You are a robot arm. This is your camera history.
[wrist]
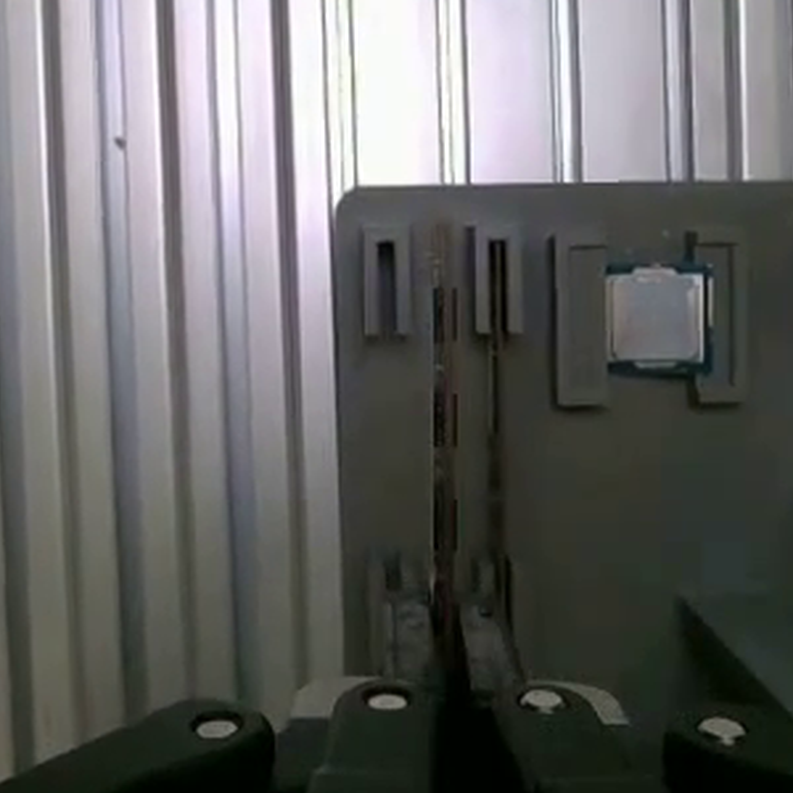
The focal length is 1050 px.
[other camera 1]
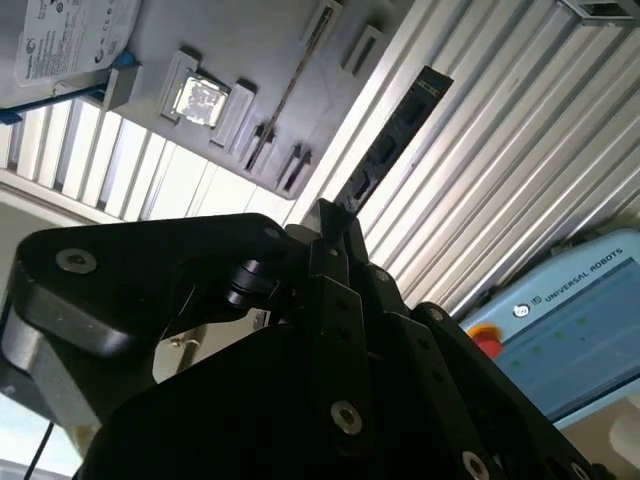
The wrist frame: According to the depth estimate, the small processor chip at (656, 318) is 0.347 m from the camera.
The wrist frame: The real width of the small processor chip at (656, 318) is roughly 0.033 m.
